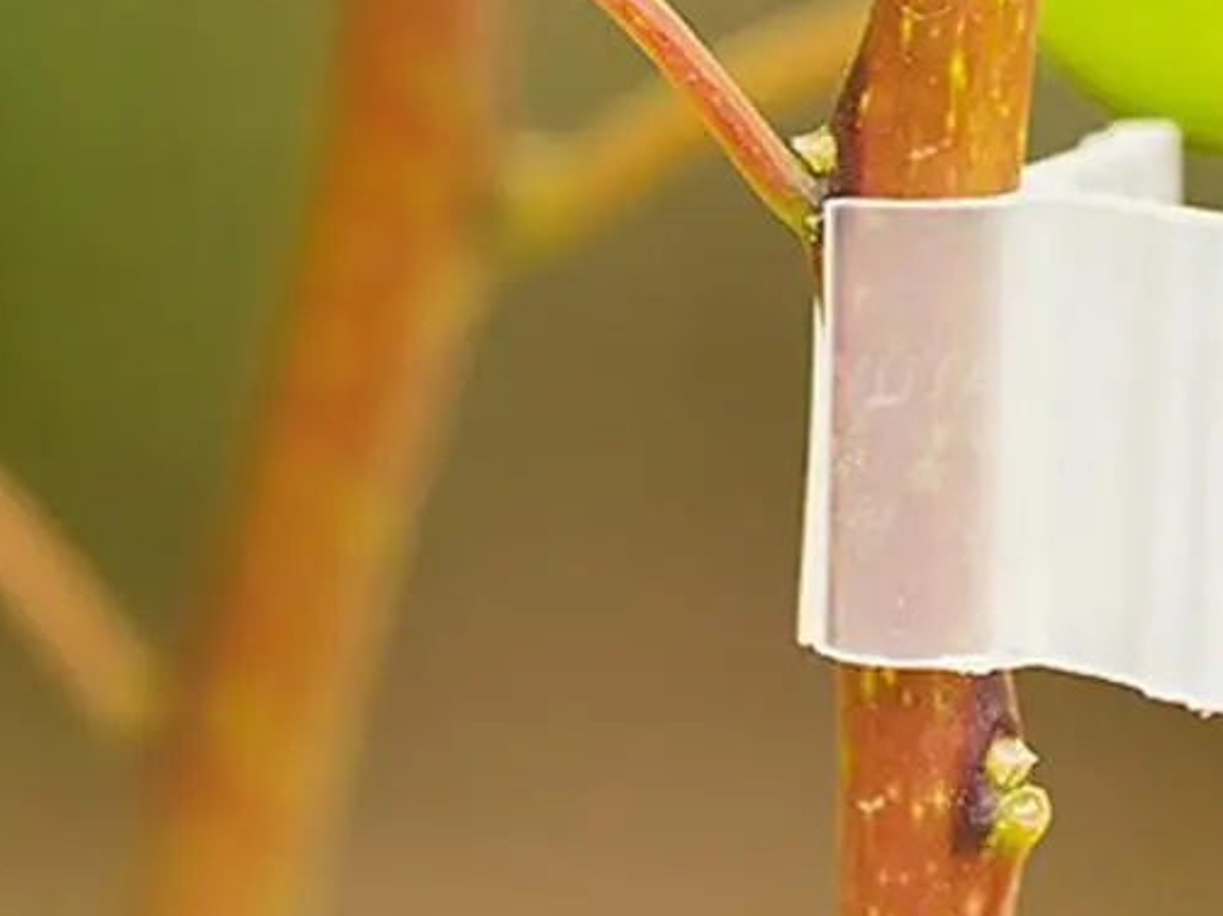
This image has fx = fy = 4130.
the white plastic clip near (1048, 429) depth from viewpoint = 0.104 metres
